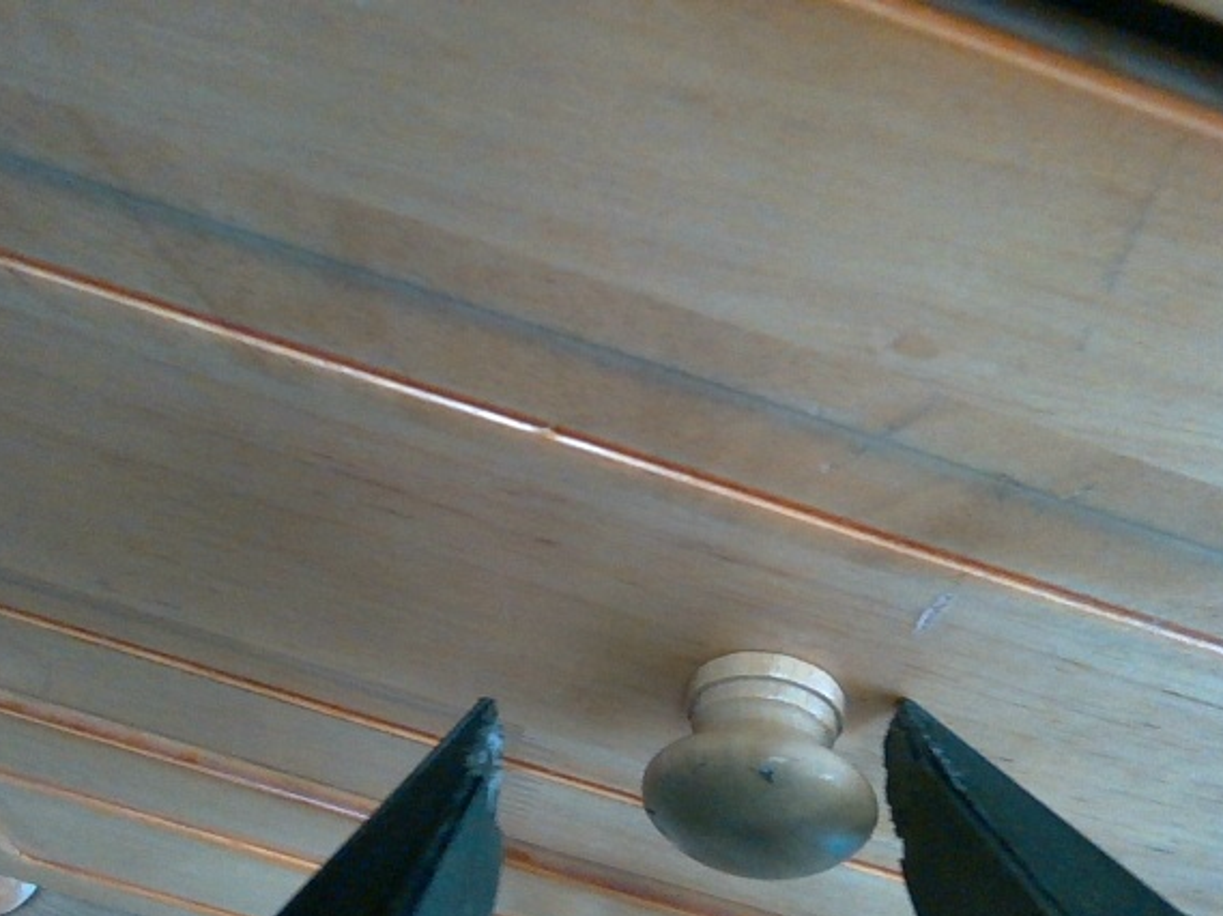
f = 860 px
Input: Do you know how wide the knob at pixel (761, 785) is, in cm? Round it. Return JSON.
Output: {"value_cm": 2}
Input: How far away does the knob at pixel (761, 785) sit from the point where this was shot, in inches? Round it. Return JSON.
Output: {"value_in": 3}
